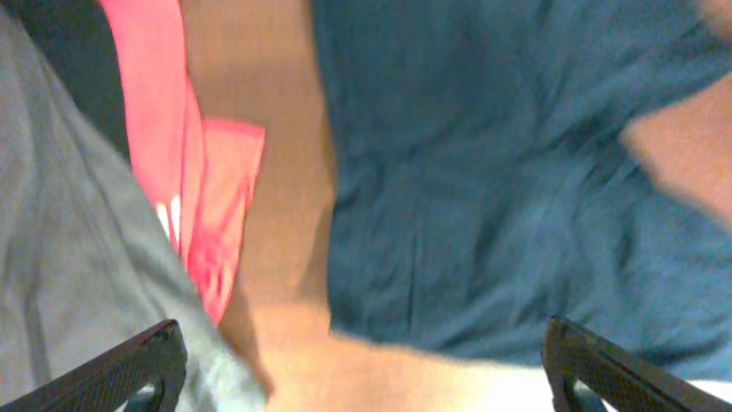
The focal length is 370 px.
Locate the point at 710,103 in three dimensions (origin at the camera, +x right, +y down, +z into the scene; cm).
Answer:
(41.5, -12.5, 44.4)

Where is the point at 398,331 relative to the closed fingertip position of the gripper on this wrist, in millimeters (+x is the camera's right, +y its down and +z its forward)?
(36, 103, 314)

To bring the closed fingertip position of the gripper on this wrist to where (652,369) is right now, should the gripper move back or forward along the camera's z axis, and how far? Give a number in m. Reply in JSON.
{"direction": "back", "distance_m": 0.029}

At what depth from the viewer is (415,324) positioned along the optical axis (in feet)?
1.354

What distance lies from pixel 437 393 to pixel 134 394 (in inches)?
16.22

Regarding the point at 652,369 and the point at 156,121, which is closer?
the point at 652,369

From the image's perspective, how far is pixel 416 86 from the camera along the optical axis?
1.400ft

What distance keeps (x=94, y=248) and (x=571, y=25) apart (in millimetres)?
575

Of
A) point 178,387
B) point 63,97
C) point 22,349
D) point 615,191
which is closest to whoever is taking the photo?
point 178,387

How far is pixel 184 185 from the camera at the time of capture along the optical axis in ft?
1.297

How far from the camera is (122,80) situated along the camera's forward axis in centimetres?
39.0

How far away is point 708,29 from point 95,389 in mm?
645

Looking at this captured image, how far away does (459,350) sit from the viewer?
1.376 ft

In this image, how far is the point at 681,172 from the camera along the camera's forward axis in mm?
441

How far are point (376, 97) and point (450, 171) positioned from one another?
0.119 meters

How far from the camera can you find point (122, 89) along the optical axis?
0.389 m

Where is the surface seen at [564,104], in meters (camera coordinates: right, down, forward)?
(0.233, -0.121, 0.435)

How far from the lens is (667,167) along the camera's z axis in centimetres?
44.1

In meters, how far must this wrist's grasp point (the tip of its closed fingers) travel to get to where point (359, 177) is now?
0.335

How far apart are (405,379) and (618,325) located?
0.257m

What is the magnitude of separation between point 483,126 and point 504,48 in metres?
0.096

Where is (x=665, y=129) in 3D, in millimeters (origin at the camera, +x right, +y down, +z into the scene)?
(358, -93, 441)

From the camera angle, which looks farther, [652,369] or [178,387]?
[178,387]

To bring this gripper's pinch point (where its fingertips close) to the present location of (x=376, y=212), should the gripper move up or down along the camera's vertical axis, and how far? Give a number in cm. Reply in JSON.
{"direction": "up", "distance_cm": 2.8}

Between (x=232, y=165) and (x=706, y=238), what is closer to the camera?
(x=232, y=165)

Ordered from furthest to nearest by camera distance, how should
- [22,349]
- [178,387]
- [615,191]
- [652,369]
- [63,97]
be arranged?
[615,191], [63,97], [22,349], [178,387], [652,369]

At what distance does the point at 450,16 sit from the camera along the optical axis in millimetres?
429
